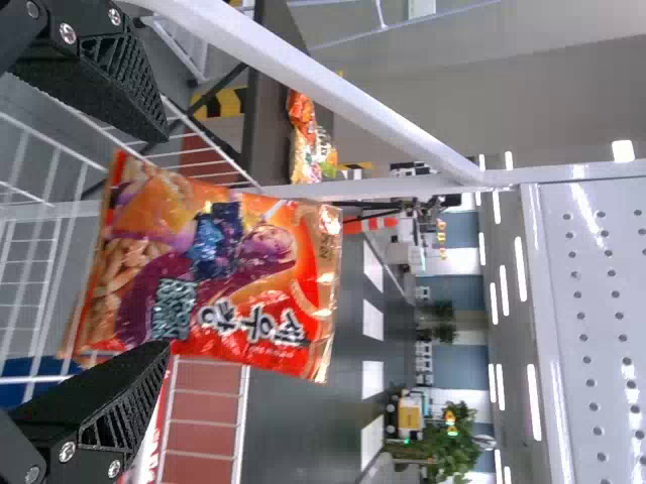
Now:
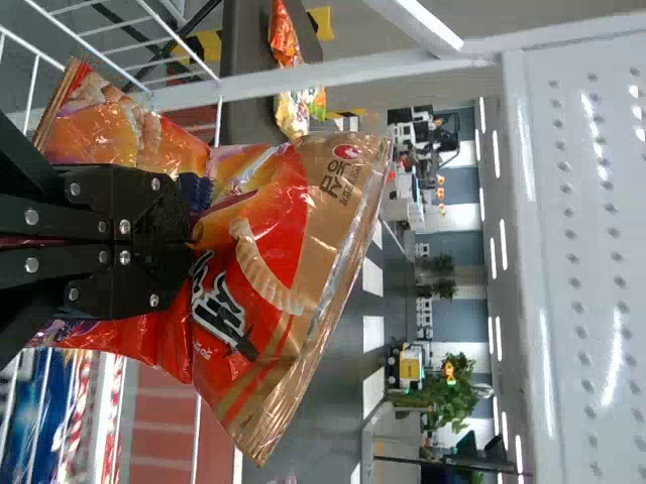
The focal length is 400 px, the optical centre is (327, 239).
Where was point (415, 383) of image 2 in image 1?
[415, 433]
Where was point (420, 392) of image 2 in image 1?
[420, 443]
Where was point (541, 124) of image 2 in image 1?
[557, 252]
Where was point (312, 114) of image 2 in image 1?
[324, 172]
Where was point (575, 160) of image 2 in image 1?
[589, 288]
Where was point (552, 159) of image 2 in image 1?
[568, 286]
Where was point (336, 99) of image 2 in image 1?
[344, 152]
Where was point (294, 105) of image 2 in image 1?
[308, 167]
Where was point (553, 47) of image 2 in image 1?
[565, 183]
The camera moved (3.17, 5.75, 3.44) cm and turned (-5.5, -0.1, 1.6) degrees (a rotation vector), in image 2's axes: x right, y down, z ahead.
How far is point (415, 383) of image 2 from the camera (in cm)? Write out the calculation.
Same point in image 1: (415, 433)
Lens distortion: small
Corrected for the turn = (415, 433) rotated by (5.5, 0.1, -1.6) degrees = (417, 385)
Shift in x = 417 − 415 = 2 px, too small to triangulate
Depth ≈ 644.9 cm
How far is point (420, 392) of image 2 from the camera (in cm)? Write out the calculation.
Same point in image 1: (420, 443)
Lens distortion: small
Corrected for the turn = (420, 443) rotated by (5.5, 0.1, -1.6) degrees = (422, 394)
Shift in x = 422 − 420 = 2 px, too small to triangulate
Depth ≈ 635.0 cm
